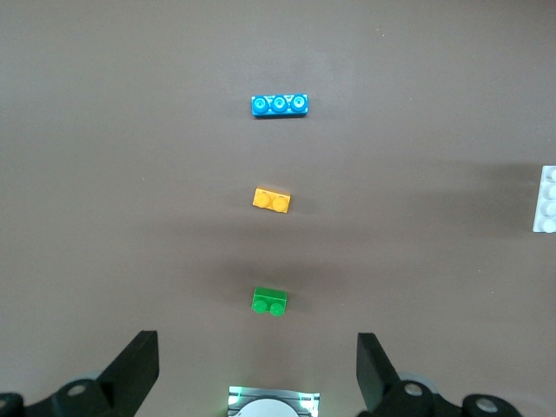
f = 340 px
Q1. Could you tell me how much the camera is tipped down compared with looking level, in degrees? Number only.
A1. 78

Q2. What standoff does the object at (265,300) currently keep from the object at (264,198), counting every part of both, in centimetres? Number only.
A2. 16

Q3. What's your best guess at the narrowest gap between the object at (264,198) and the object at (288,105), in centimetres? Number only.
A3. 12

